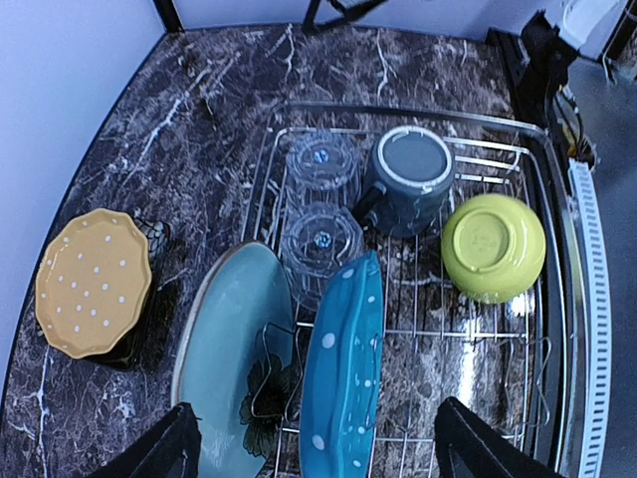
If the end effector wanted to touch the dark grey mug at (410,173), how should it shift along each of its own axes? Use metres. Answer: right 0.086 m, up 0.023 m, forward 0.229 m
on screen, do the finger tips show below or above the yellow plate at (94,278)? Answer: below
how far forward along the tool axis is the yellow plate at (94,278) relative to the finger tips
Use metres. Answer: 0.259 m
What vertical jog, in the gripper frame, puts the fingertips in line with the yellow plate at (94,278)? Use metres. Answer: down 0.110 m
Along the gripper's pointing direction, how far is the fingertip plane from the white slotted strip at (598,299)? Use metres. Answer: 0.206 m
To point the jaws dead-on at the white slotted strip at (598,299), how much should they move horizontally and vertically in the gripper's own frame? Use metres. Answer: right 0.368 m, down 0.114 m
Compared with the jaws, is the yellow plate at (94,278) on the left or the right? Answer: left
